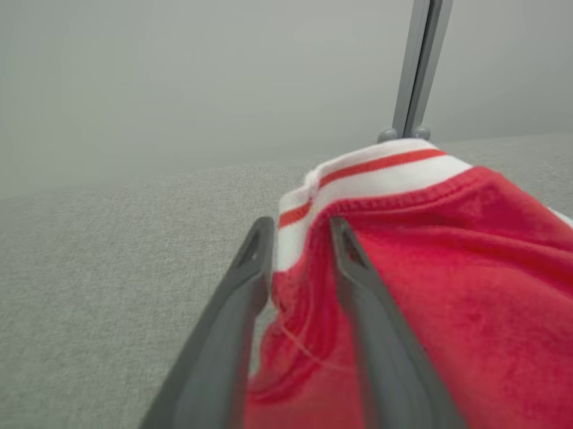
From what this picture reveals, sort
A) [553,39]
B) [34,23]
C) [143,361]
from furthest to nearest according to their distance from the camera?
[553,39], [34,23], [143,361]

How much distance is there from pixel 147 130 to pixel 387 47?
44.6 centimetres

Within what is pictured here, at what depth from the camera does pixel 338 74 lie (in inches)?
19.45

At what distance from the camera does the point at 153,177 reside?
301mm

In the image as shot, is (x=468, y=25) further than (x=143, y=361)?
Yes

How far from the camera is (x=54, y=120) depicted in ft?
1.71

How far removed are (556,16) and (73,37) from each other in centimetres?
79.1

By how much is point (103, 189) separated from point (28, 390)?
18.8 cm

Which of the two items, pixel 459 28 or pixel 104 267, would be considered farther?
pixel 459 28

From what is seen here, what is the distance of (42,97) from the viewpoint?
494 mm

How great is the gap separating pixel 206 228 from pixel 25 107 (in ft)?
1.68

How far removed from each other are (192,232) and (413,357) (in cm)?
18.7

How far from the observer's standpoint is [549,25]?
1.479ft

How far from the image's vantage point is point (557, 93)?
1.757 ft

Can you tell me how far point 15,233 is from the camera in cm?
24.8

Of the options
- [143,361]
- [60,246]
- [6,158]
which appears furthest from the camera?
[6,158]

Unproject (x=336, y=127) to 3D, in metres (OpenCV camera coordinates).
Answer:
(0.099, -0.170, 0.561)

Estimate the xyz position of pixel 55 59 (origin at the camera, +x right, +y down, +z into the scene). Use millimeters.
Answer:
(-355, -240, 457)

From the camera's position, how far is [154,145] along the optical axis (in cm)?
56.3

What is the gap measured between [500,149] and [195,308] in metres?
0.31

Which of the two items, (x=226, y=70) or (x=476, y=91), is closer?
(x=226, y=70)

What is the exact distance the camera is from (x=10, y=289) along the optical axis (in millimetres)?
197

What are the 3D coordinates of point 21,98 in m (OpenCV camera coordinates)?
(-0.436, -0.192, 0.492)
